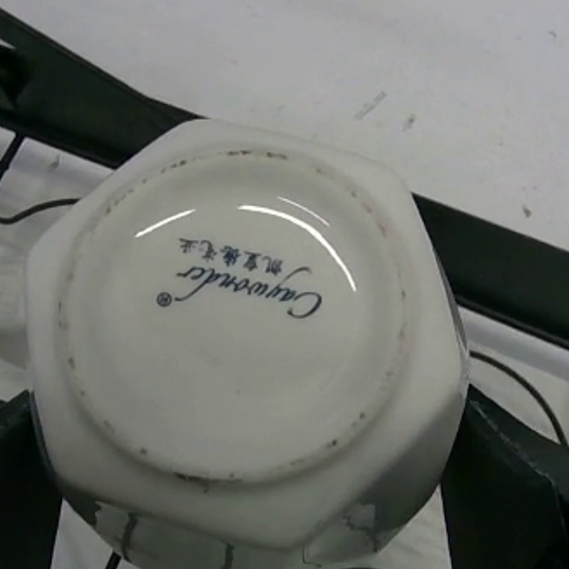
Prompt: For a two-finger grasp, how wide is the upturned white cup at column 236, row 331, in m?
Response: 0.063 m

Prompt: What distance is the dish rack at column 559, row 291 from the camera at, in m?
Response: 0.182 m

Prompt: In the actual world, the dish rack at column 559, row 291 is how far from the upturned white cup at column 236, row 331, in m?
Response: 0.121 m

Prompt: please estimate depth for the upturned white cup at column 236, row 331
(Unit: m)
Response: 0.092 m

